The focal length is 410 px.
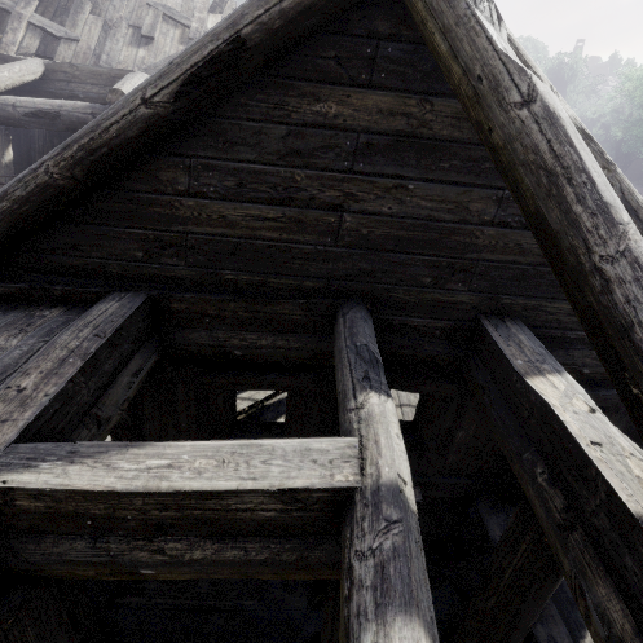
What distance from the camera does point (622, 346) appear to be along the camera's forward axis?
6.73 feet

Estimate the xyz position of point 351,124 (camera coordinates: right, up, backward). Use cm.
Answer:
(28, 177, -380)

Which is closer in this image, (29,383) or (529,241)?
(29,383)

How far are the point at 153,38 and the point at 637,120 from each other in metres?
36.8

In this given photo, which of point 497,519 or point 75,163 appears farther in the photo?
point 497,519

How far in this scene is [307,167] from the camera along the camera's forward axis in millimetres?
3963

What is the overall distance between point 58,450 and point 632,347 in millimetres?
3136

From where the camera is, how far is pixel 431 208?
160 inches

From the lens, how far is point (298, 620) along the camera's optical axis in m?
4.32

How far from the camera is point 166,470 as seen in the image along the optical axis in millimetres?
2245

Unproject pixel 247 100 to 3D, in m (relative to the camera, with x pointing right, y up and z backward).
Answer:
(-0.64, 1.94, -3.76)

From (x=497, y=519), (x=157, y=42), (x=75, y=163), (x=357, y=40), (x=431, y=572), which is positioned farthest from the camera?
(x=157, y=42)

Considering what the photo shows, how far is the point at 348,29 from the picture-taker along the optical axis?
3.51 m

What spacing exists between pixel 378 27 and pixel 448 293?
2.48 metres

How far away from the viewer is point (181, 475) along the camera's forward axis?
221 cm

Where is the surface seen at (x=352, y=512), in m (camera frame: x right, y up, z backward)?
(0.16, -0.98, -2.06)

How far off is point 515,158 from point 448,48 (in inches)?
34.6

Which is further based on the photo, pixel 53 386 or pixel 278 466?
pixel 53 386

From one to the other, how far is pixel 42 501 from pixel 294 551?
1356 millimetres

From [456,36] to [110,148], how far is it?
2889 mm

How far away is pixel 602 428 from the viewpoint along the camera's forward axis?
2.78m

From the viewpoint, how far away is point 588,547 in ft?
7.82

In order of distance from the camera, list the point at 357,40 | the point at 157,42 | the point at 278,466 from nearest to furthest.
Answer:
the point at 278,466
the point at 357,40
the point at 157,42
